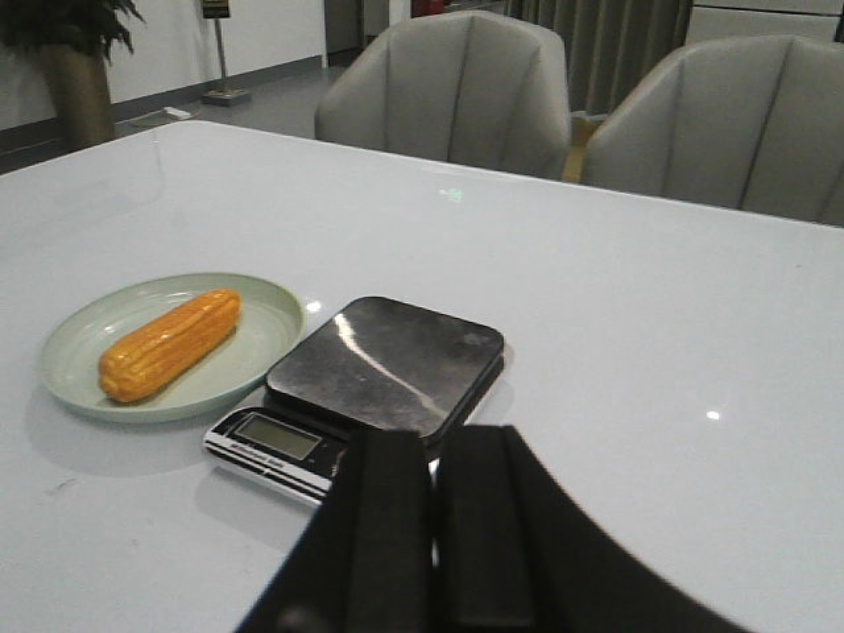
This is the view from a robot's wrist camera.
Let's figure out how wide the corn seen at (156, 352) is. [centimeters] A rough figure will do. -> Around 4 centimeters
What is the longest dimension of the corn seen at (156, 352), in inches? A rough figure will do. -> Around 5 inches
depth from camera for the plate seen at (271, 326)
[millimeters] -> Around 555 millimeters
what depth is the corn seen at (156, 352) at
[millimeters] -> Around 470 millimeters
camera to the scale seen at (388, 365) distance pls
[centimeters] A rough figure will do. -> Around 46 centimeters
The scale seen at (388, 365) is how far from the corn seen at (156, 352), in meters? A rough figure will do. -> Around 0.17 meters
